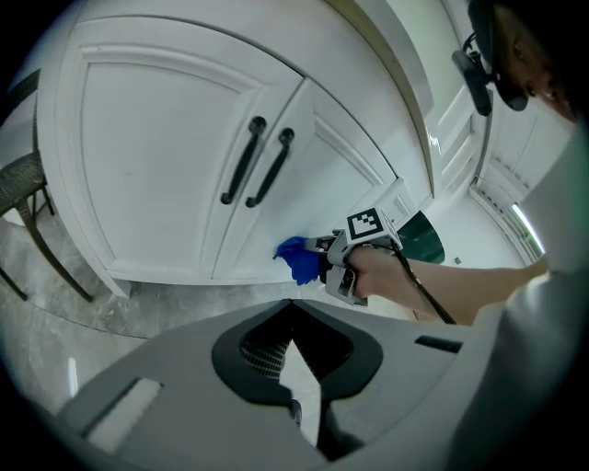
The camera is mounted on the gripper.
Tell which is farther away: the point at [259, 243] or the point at [215, 122].

The point at [259, 243].

Is the point at [200, 275] farther from the camera than the point at [316, 307], or is it the other way around?

The point at [200, 275].

how far is the point at [215, 122] from the point at [220, 214] in real life
In centimetres, please.

10.3 cm.

Now find how far the point at [316, 307] is from the point at [344, 313]. In centimetres, please.

2.0 cm.

I'm wondering how far the point at [259, 243] is from the point at [213, 162]. In centimetres, please.

14.7 cm.

does the point at [220, 214] sit closer to the lens than the point at [213, 162] does
Yes or no?

No.

Quick one: depth of the point at [344, 313]? In centimetres, please.

7.9 cm.

